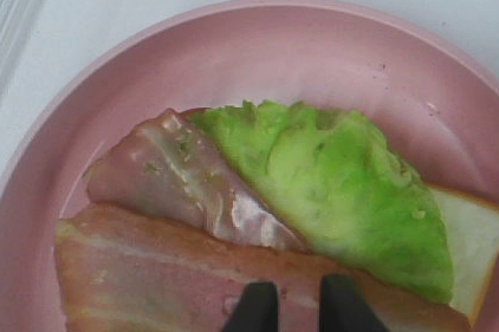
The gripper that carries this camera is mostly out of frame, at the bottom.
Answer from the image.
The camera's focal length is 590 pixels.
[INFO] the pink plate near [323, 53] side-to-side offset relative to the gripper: 1.6cm to the right
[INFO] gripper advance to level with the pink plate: 11.4cm
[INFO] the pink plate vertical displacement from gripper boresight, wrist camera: 3.5cm up
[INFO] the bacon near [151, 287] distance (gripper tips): 8.4cm
